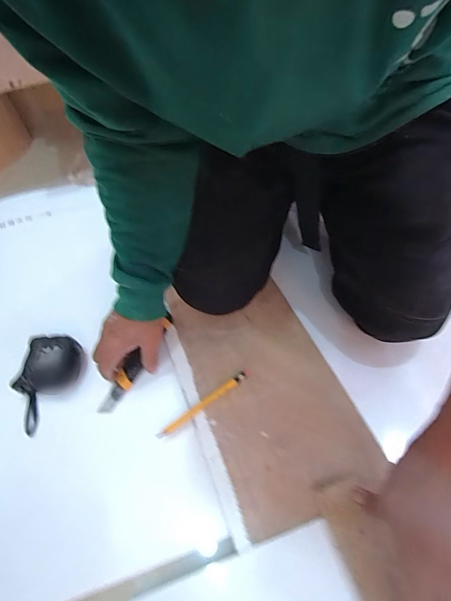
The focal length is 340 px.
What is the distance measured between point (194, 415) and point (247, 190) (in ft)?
1.004

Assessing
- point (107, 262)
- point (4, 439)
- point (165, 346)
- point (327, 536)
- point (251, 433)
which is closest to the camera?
point (327, 536)

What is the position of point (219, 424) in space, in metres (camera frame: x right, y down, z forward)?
(-0.008, 0.163, 0.439)

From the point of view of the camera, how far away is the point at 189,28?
196 mm

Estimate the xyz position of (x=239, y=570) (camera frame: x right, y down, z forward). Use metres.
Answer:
(0.015, 0.284, 0.349)

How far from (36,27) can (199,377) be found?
398 mm

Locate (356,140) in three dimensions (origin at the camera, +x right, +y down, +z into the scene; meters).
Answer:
(0.152, -0.185, 0.388)

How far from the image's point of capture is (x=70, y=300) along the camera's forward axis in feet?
2.487

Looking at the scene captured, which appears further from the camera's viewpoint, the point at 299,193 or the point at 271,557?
the point at 299,193

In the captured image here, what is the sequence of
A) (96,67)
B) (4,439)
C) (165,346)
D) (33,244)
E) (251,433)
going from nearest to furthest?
(96,67), (251,433), (165,346), (4,439), (33,244)

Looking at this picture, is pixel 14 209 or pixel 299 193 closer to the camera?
pixel 299 193

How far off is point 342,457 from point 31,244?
0.719 m

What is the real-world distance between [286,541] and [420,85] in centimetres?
51.1

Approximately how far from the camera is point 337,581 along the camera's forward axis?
1.081 feet

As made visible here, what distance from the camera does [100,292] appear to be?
0.810 metres

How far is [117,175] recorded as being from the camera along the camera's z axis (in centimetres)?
37.3

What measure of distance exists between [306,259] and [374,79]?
354 mm

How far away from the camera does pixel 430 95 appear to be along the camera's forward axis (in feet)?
1.181

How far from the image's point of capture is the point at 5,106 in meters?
0.873

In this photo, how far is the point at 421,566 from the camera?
0.894 feet

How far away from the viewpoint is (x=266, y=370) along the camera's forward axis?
479 mm

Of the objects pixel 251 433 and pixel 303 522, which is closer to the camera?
pixel 303 522

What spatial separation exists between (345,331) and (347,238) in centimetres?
15.7
